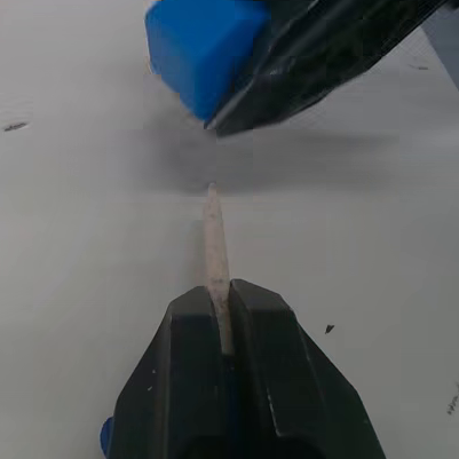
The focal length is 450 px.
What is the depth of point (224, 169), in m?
0.14
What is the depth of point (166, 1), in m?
0.11
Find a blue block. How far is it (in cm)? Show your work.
Pixel: (204, 28)
Opposite edges: (147, 12), (239, 67)
Size in the image = √((239 - 147)² + (67 - 12)²) = 107 px
True size ≈ 2.7 cm
Distance = focal length · true size / size in the image = 450 · 2.7 / 107 = 11.4 cm
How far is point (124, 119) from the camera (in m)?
0.16
